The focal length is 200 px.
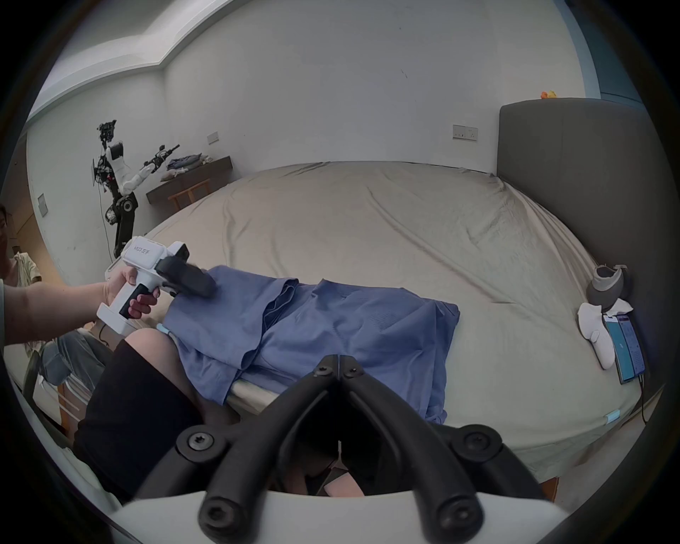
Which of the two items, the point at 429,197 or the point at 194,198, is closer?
the point at 429,197

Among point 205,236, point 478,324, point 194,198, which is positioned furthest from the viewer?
point 194,198

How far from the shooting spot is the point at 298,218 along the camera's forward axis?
21.98 inches

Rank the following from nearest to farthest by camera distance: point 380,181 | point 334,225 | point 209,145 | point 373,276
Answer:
1. point 373,276
2. point 334,225
3. point 380,181
4. point 209,145

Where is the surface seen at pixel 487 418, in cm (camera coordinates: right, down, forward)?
(15.3, 15.3, 13.4)

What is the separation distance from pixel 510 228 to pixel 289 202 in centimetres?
72.6

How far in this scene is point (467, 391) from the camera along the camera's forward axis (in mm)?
165

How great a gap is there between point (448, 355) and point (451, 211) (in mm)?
455

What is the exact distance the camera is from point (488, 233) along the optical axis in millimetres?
400

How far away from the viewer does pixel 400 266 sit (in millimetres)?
340

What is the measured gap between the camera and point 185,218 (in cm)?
82.6

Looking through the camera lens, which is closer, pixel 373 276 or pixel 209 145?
pixel 373 276

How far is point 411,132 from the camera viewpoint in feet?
3.519

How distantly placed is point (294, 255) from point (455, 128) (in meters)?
1.351

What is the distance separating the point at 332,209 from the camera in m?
0.580

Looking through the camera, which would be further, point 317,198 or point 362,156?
point 362,156

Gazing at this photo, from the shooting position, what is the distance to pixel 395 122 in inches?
41.80

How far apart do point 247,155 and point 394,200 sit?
1.602 m

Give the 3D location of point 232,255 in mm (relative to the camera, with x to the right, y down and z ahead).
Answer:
(-257, -39, 436)

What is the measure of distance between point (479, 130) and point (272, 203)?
1.355 meters

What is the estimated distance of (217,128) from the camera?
53.96 inches

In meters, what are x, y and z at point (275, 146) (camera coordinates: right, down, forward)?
(-0.535, -1.039, 1.402)

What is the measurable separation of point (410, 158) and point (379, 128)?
302 mm
